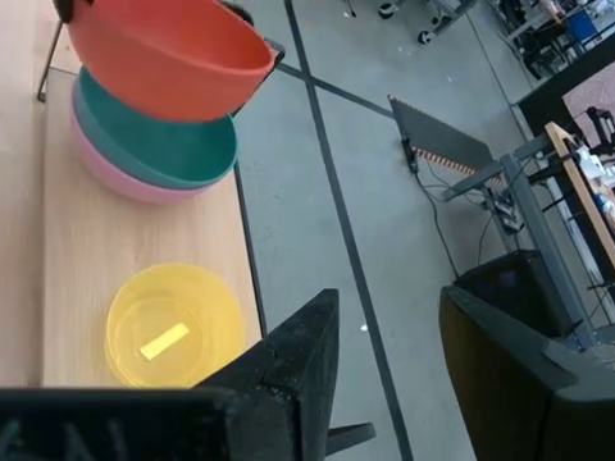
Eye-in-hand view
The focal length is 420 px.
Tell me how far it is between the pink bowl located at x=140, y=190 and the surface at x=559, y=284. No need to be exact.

87 inches

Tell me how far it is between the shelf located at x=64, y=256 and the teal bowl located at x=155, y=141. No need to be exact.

6 inches

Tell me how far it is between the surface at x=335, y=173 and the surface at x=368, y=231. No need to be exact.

14 inches

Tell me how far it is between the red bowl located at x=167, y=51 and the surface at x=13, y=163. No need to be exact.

10 inches

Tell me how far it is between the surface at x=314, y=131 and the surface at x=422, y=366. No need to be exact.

52 inches

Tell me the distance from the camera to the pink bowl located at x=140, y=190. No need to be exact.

15 inches

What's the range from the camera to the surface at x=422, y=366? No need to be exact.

75 inches

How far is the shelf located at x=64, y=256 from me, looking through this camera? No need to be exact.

15 inches

